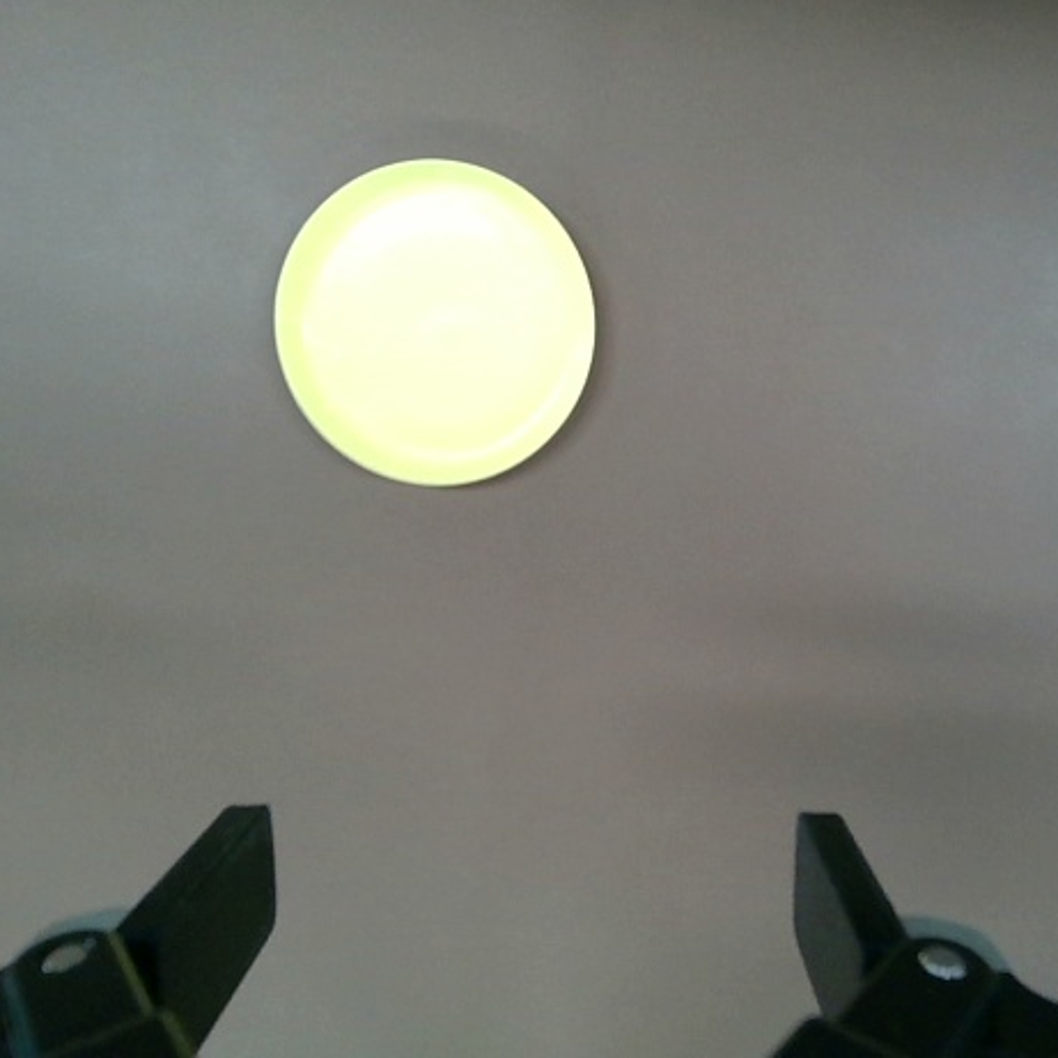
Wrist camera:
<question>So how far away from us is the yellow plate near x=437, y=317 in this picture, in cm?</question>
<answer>52.7 cm</answer>
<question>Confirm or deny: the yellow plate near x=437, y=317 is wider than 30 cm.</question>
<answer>No</answer>
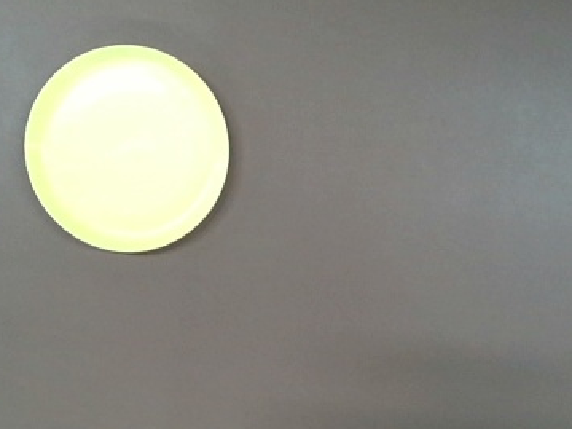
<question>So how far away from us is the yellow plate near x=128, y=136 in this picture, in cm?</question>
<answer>57.1 cm</answer>
